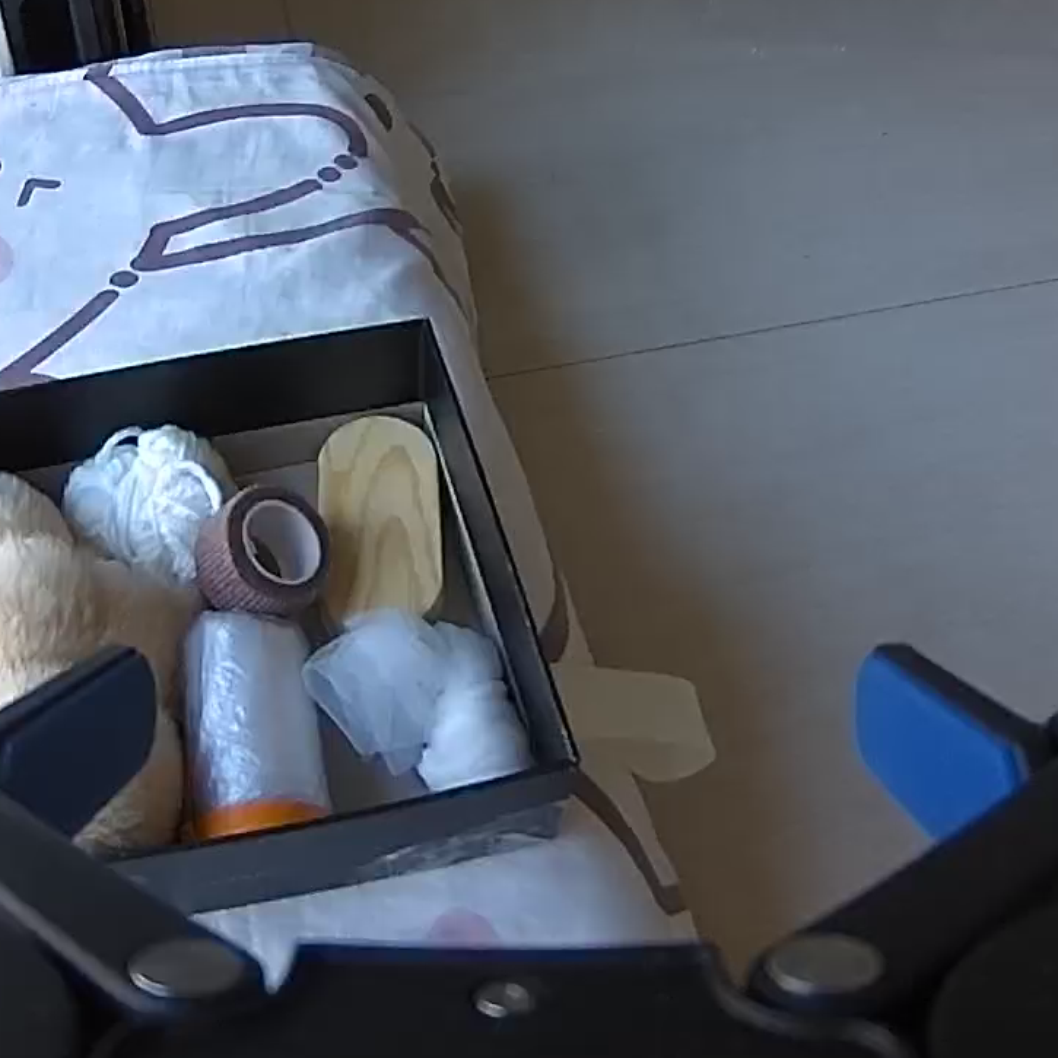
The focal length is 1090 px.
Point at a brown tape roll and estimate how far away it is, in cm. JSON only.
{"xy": [260, 556], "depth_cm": 34.6}
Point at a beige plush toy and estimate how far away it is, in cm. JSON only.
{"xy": [18, 601], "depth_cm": 28.9}
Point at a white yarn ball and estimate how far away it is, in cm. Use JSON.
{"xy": [146, 496], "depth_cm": 35.1}
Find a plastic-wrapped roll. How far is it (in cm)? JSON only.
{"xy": [253, 734], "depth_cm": 29.5}
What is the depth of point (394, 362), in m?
0.390
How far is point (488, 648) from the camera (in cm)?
33.1
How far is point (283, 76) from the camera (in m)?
0.589
